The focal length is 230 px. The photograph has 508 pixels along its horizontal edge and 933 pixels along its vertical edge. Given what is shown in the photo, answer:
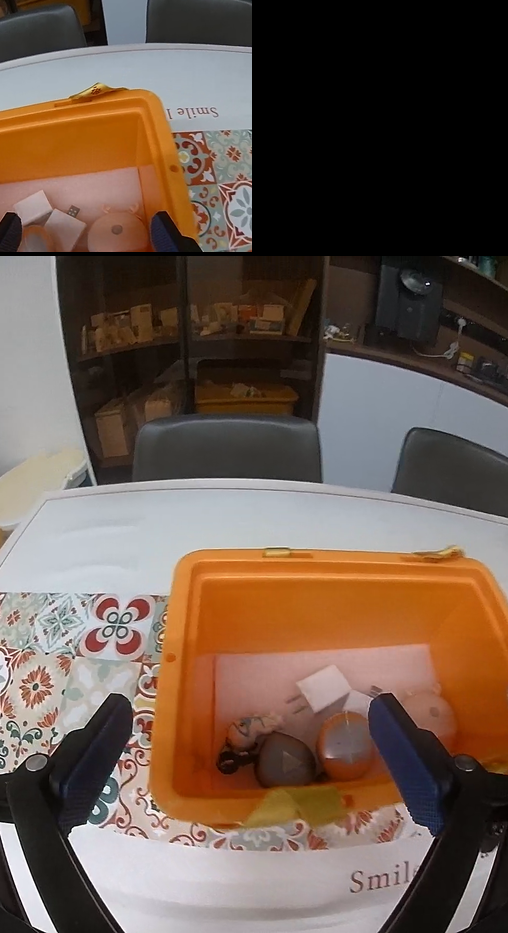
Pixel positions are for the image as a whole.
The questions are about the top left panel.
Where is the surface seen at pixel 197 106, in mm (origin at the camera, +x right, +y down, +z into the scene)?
(137, -39, 429)

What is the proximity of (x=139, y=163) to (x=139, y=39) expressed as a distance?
870 mm

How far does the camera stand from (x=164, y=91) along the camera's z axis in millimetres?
459

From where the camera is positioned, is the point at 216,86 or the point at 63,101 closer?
the point at 63,101

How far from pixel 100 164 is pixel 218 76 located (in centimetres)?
35.2

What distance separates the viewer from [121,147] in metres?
0.286

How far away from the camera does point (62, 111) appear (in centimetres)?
23.2

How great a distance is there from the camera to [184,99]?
441mm

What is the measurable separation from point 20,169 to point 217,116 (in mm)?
351

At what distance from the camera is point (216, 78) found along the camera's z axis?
488mm

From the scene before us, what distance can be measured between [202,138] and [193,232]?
253 millimetres

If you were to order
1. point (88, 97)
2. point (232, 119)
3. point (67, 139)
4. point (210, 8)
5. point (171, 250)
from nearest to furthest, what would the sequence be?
point (171, 250), point (88, 97), point (67, 139), point (232, 119), point (210, 8)

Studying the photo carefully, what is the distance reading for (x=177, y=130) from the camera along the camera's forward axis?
392mm

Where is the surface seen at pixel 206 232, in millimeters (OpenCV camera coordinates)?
(116, 140, 280)

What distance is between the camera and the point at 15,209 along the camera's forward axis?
0.263 m

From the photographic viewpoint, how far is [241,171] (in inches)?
13.31

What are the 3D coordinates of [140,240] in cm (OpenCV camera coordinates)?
(2.1, 12.7, 23.8)

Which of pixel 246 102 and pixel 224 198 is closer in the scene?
pixel 224 198

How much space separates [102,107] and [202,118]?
24.0cm

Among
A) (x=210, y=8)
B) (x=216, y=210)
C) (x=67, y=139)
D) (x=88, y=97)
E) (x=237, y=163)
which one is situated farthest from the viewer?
(x=210, y=8)

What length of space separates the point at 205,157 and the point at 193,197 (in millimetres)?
73

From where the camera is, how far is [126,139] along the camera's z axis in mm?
274

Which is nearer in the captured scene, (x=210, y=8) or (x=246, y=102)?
(x=246, y=102)
